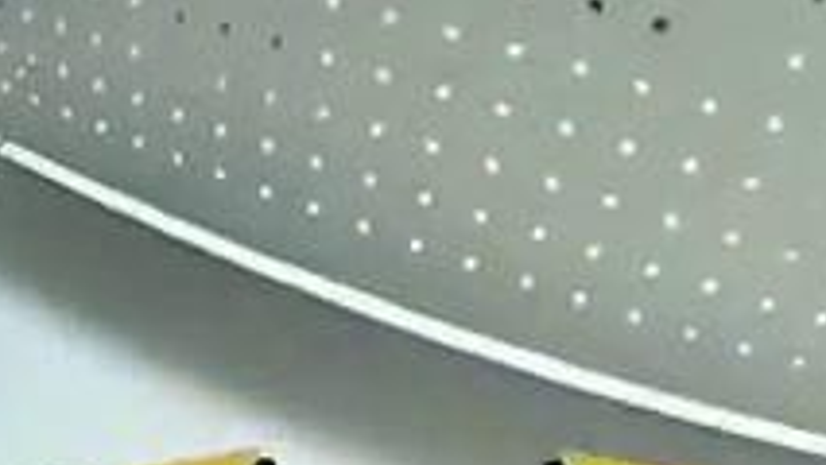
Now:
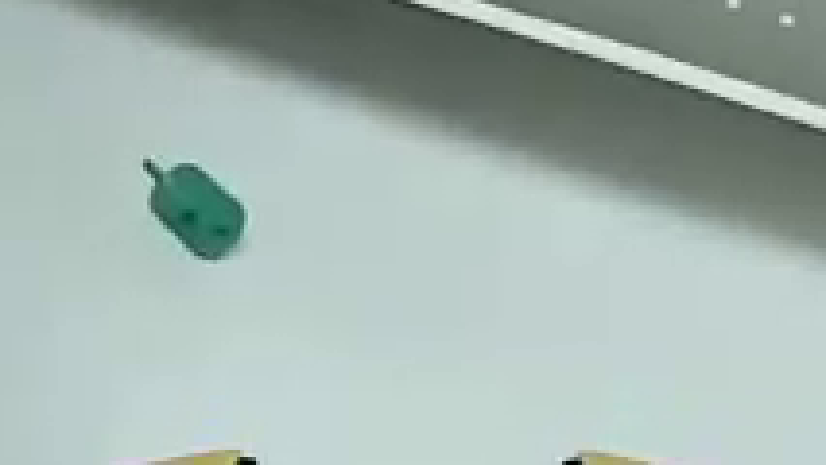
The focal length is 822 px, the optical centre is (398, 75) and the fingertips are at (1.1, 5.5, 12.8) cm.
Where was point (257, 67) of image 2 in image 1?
[134, 350]
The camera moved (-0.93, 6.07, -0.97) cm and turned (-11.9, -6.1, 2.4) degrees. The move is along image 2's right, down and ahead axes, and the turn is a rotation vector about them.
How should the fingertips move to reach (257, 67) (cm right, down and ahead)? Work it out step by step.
In image 1: (134, 350)
Lens distortion: too large to triangulate
Depth by eye ≈ 37.6 cm
Right of the camera = (x - centre x) * depth / focal length = (257 - 398) * 37.6 / 822 = -6.4 cm
Down from the camera = (y - centre y) * depth / focal length = (67 - 75) * 37.6 / 822 = -0.4 cm
From the fingertips = (right, down, depth) - fingertips = (-6.4, -0.4, 37.6) - (1.1, 5.5, 12.8) = (-7.5, -5.9, 24.8) cm
Would the fingertips close on that exact spot? no
